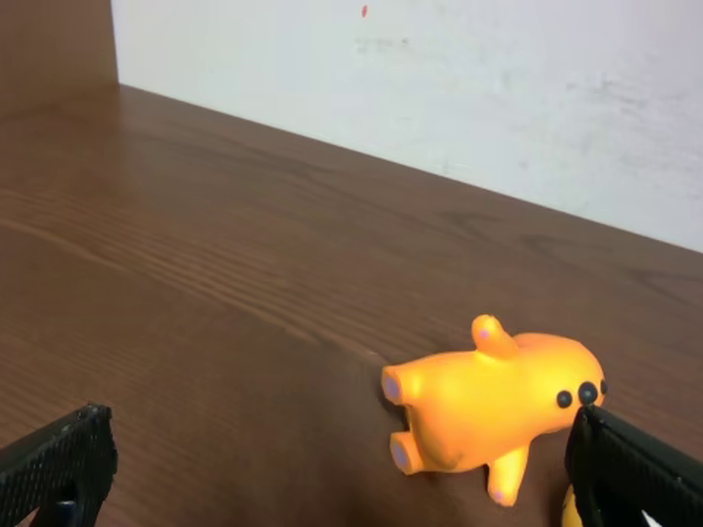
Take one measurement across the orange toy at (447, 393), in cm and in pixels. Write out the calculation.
True span ~ 10.6 cm
Edges: (382, 372), (559, 429)
Apparent span = sqrt((559 - 382)**2 + (429 - 372)**2) = 186 px
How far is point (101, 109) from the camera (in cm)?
62.0
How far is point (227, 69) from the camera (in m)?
0.635
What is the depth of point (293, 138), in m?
0.638
